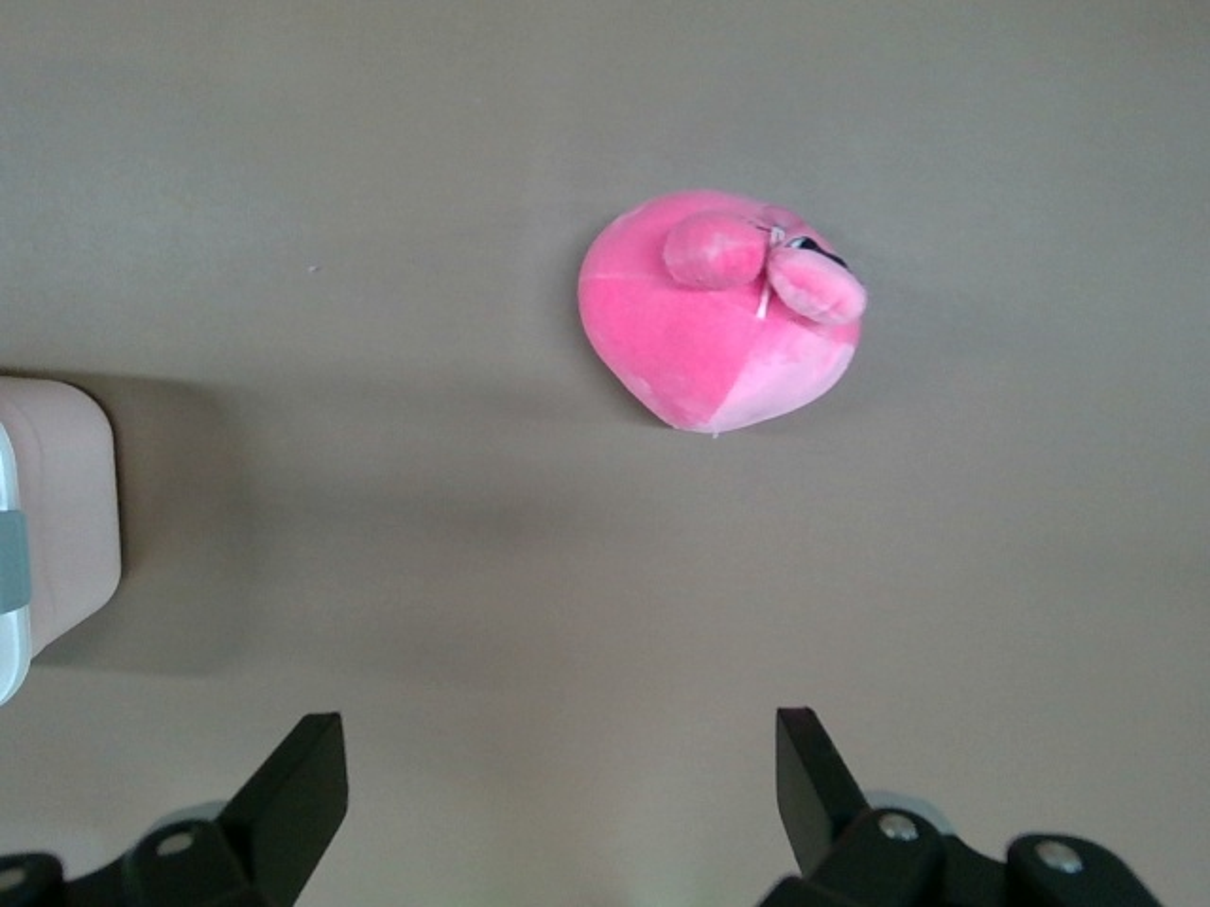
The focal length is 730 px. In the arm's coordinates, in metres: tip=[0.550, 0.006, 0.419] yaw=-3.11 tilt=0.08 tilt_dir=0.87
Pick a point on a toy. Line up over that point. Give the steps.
Toy: pixel (721, 307)
Going straight down, the gripper lands at: (619, 438)
Offset right in the image ≈ 0.063 m
Offset up in the image ≈ 0.097 m
Image right, in the arm's axes = (cos(yaw), sin(yaw)) = (cos(-3.11), sin(-3.11)) = (-1.000, -0.032)
Image up, in the arm's axes = (-sin(yaw), cos(yaw)) = (0.032, -1.000)
Move = offset right * image right + offset up * image up = 0.063 * (-1.000, -0.032) + 0.097 * (0.032, -1.000) = (-0.060, -0.099) m
Target = tip + move = (0.550, 0.006) + (-0.060, -0.099) = (0.490, -0.093) m
Distance to move = sqrt((-0.060)^2 + (-0.099)^2) = 0.116 m
Lined up before moving (within 0.02 m)? 0.116 >= 0.02, so no
